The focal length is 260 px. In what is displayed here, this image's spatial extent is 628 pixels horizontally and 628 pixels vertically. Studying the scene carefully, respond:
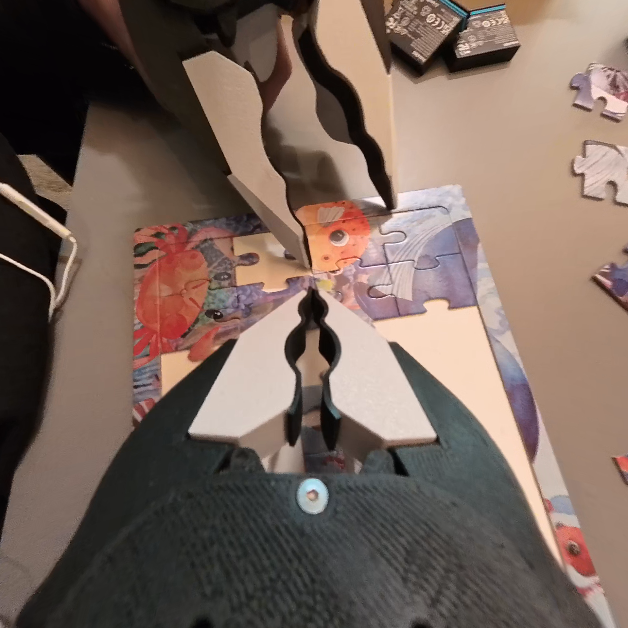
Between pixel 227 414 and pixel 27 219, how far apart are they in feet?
0.605

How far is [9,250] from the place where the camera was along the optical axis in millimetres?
141

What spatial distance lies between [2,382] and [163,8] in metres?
0.177

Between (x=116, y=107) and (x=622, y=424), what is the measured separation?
38.3cm

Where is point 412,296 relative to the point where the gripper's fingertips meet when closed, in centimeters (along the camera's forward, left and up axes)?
(0.7, -6.0, -0.4)

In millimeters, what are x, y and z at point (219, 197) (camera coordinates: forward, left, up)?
(177, 64, 79)

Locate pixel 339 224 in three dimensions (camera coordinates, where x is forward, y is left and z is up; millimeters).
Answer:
(172, -16, 59)

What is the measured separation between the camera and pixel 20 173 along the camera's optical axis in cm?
16.3

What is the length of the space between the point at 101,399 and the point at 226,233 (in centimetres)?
11.9

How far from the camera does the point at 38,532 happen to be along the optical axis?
13.0 cm

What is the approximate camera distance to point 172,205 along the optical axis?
17.6 centimetres

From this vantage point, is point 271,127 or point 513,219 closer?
point 513,219

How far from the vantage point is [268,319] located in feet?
0.346

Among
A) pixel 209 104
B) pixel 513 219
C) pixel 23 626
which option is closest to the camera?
pixel 23 626

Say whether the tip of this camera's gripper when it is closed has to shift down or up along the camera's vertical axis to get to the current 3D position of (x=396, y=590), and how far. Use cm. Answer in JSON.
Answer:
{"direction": "down", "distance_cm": 5.6}

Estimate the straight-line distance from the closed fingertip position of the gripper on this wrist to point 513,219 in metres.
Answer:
0.139

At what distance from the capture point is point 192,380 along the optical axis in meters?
0.079

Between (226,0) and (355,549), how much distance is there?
16.8 cm

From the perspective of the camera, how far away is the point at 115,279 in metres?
0.164

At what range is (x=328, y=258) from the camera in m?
0.166

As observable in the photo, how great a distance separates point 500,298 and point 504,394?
0.056 metres

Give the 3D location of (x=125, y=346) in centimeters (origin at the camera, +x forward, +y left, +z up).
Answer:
(15.3, 10.9, -1.9)

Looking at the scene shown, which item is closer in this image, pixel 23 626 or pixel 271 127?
pixel 23 626

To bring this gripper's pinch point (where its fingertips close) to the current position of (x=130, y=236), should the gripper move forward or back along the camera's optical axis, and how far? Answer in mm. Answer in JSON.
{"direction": "forward", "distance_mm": 18}

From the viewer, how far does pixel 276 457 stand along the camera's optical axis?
138 millimetres

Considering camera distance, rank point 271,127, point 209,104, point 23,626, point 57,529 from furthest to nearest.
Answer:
point 271,127 > point 57,529 > point 209,104 > point 23,626

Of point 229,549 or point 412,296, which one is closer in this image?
point 229,549
